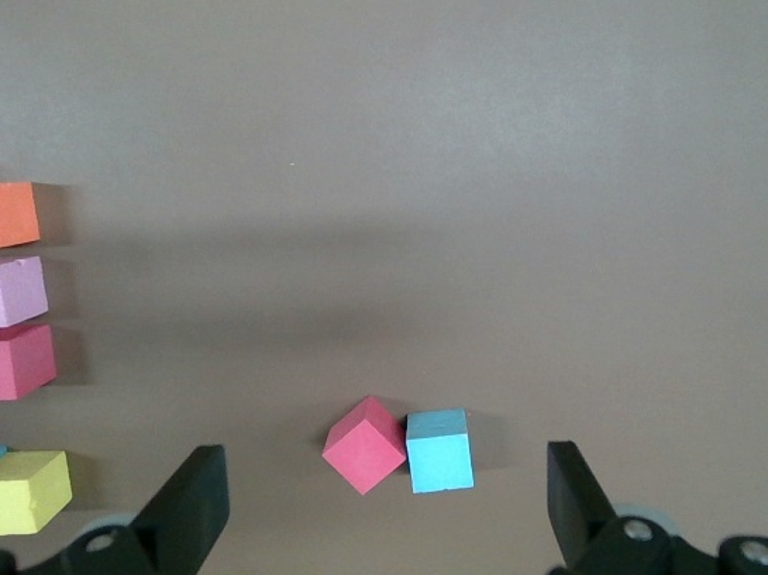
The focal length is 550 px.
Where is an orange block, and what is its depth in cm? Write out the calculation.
Position in the image: (3, 207)
Edge pixels: (3, 184), (5, 246)
Apparent size = √((5 − 3)² + (246 − 184)²) = 62 px
Physical size ≈ 5.8 cm
Depth = focal length × physical size ÷ apparent size = 550 × 5.8 ÷ 62 = 51.5 cm
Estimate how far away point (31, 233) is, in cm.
54.2
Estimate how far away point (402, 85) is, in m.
0.534
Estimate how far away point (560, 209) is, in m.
0.555
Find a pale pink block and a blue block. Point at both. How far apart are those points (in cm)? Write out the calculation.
Pale pink block: at (6, 285), depth ≈ 50.9 cm
Blue block: at (438, 447), depth ≈ 53.9 cm
Gap across the image ≈ 43.9 cm
Depth gap = 53.9 − 50.9 = 3.0 cm
Straight-line distance = √(gap across the image² + depth gap²) = √(43.9² + 3.0²) = 44.0 cm
